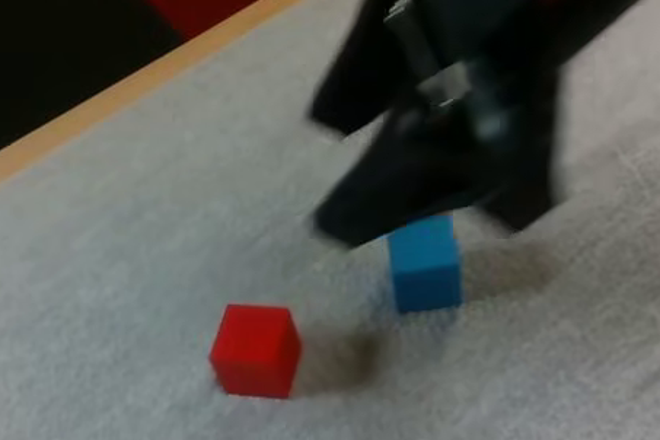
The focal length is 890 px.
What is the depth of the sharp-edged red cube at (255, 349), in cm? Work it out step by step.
Physical span ≈ 5.4 cm
Edge pixels: (252, 396), (259, 306)
Apparent span = sqrt((259 - 252)^2 + (396 - 306)^2) = 90 px
Depth = focal length * physical span / apparent span = 890 * 5.4 / 90 = 53.4 cm
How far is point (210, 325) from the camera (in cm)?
56.7
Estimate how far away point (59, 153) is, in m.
0.699
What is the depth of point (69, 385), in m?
0.558
